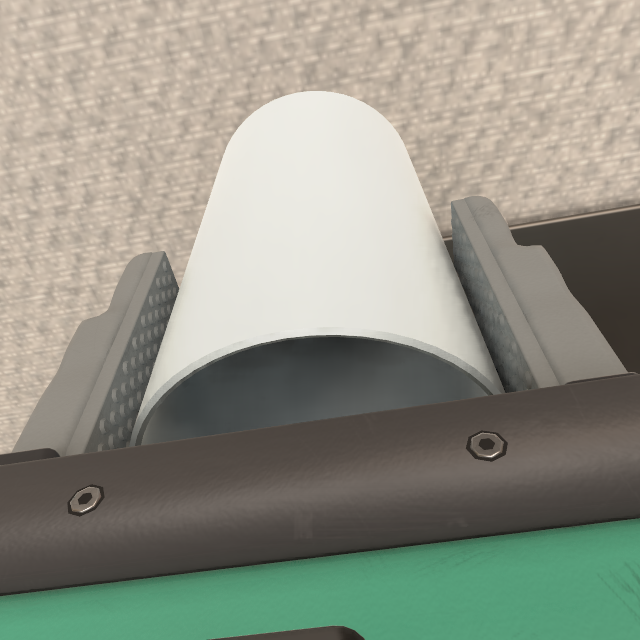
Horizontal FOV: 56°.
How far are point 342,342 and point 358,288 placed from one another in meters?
0.098

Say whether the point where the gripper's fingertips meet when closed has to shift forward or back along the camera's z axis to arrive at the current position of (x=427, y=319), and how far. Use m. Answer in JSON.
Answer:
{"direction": "back", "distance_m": 0.061}

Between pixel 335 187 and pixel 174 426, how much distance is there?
0.067m

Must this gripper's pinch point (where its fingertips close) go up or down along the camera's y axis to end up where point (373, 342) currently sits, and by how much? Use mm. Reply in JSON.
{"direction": "down", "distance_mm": 25}

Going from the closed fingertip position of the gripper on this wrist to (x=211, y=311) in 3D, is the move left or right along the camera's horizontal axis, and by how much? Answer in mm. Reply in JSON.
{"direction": "left", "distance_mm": 17}

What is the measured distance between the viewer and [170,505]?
7.3 cm

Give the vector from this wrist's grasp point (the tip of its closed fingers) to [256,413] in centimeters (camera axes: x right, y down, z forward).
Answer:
(-1.6, 4.4, 0.7)

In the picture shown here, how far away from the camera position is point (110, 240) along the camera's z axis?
1.035 ft

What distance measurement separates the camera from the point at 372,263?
0.112 metres

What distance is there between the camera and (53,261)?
32.2cm

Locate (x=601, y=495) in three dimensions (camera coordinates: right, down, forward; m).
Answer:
(0.030, 0.019, 0.063)

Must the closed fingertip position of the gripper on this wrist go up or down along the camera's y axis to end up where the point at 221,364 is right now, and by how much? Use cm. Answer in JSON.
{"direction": "down", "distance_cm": 3.0}

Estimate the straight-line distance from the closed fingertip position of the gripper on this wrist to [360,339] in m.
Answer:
0.046

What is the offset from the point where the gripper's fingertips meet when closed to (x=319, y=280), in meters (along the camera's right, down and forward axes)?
(0.002, 0.010, -0.059)

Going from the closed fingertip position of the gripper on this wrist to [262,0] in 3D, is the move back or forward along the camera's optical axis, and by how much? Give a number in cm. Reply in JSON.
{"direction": "forward", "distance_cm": 8.8}

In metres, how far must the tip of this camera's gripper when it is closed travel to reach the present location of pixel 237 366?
0.041

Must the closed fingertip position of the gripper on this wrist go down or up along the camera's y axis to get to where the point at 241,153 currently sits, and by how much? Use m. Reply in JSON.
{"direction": "up", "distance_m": 0.031}

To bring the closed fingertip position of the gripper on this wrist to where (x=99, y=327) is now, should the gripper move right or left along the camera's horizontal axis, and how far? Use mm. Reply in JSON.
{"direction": "left", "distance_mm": 47}

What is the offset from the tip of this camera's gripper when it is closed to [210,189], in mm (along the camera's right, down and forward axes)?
(-53, -48, 136)

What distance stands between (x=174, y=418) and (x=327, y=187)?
6.4 centimetres
